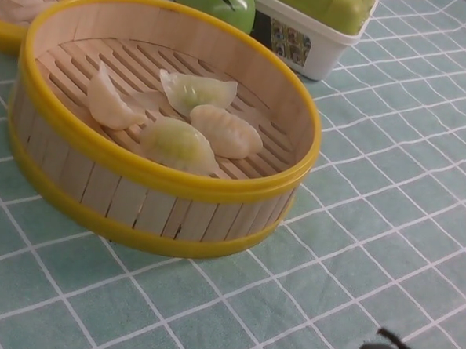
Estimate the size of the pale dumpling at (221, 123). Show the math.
Physical span ≈ 4.8 cm
Opposite edges: (206, 105), (248, 156)
Span in pixels = √((248 - 206)² + (156 - 105)²) = 66 px
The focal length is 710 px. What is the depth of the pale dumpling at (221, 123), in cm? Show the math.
Distance = focal length × physical span / span in pixels = 710 × 4.8 / 66 = 51.6 cm
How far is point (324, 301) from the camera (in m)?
0.483
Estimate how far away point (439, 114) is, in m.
0.741
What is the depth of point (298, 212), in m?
0.545
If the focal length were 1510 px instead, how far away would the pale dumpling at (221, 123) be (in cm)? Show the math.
Distance = focal length × physical span / span in pixels = 1510 × 4.8 / 66 = 109.8 cm
